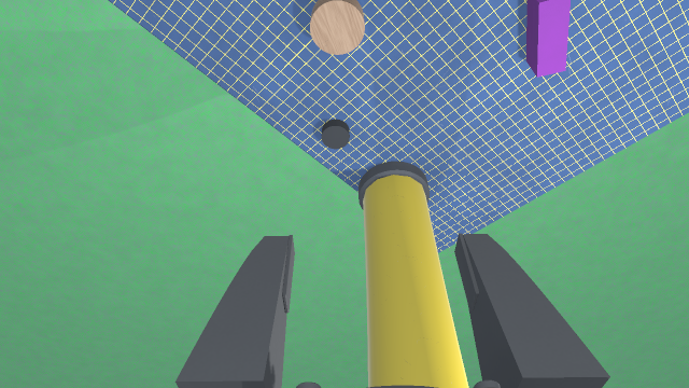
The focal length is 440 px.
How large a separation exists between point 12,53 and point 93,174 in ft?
1.403

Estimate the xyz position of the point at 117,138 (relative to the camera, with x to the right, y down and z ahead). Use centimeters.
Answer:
(-70.8, -17.3, 138.7)

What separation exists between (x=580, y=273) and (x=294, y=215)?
1227 millimetres

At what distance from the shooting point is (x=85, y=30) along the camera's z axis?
1.156m

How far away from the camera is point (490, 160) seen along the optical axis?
1.785ft

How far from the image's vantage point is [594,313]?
206.9 cm

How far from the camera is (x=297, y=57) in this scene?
453 mm

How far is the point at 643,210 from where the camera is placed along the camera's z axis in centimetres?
161.5

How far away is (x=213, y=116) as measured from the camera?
133.6 centimetres

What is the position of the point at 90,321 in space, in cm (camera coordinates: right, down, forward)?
(-119.6, 60.2, 209.4)

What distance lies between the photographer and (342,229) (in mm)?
1672

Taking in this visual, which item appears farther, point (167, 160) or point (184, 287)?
point (184, 287)

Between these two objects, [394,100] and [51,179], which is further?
[51,179]

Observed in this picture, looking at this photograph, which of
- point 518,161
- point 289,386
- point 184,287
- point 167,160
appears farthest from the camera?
point 289,386

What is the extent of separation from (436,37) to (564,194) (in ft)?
4.331

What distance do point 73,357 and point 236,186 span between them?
1.580m

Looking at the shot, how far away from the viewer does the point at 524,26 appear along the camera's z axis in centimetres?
43.3
